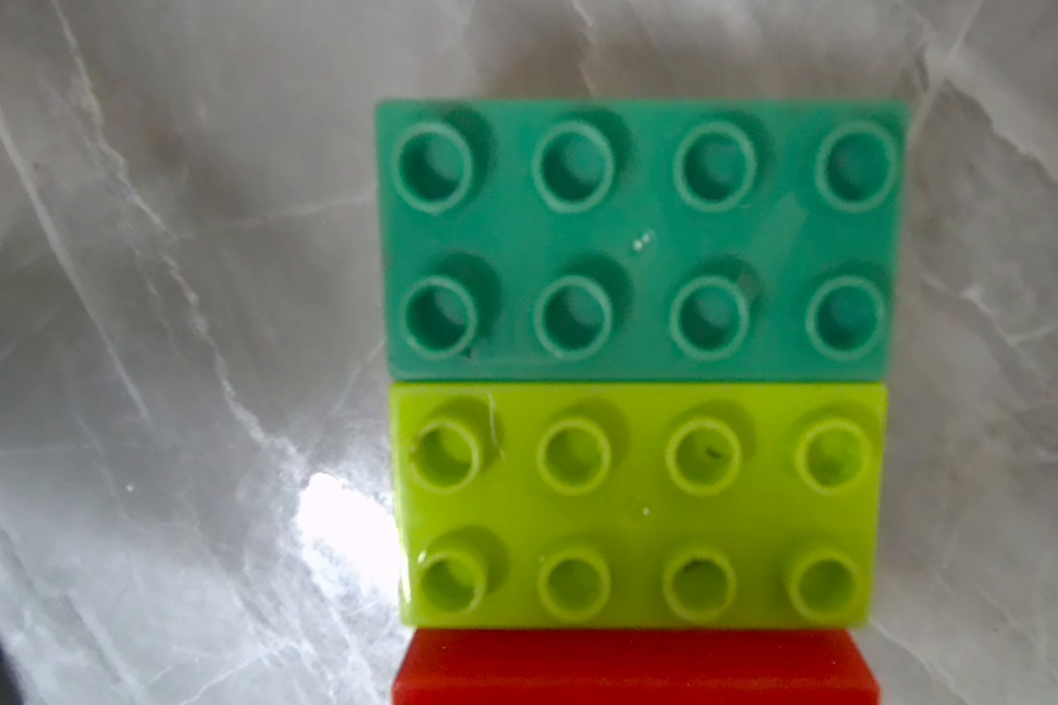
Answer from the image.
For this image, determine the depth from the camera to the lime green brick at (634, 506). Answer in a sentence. From where the picture was taken, the lime green brick at (634, 506) is about 0.086 m away.
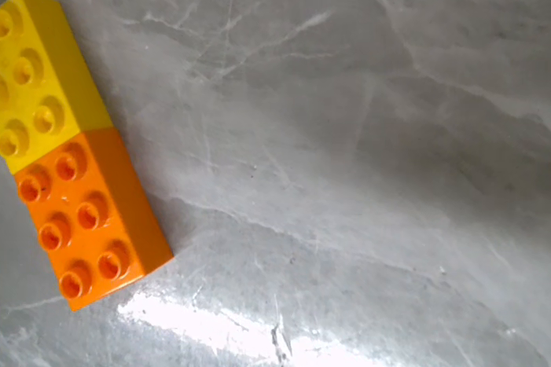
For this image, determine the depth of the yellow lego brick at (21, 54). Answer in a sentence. From where the picture was taken, the yellow lego brick at (21, 54) is about 0.173 m away.
